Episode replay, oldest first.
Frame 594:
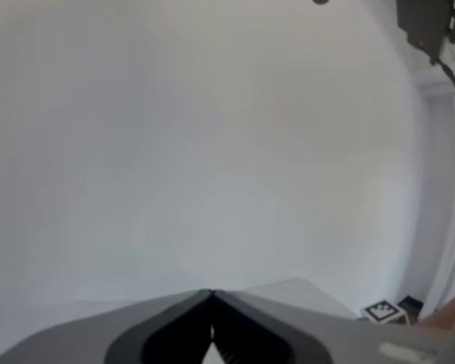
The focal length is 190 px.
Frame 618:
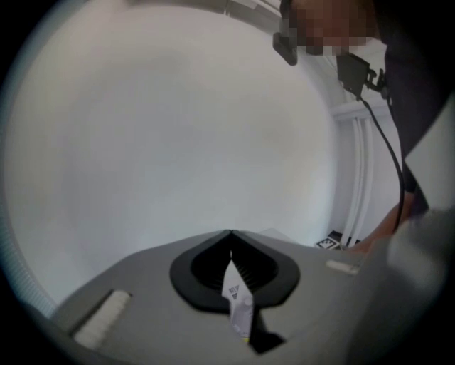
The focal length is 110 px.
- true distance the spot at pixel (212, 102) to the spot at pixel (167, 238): 0.623 m
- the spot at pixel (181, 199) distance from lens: 0.407 m
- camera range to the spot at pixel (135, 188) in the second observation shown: 0.337 m
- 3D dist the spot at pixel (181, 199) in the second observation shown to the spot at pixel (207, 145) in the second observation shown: 0.245 m
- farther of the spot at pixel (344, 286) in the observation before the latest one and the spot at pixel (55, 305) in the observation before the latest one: The spot at pixel (344, 286) in the observation before the latest one
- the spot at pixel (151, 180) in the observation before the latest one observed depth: 0.427 m
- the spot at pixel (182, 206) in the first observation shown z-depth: 0.458 m
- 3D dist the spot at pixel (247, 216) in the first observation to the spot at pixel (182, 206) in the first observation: 0.186 m
